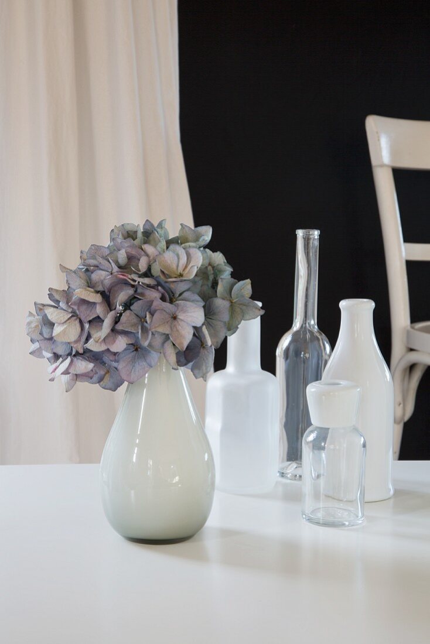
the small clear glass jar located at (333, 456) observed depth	962 millimetres.
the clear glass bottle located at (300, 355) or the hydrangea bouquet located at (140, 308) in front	The hydrangea bouquet.
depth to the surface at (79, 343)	899 millimetres.
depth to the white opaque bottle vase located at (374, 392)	1020 millimetres.
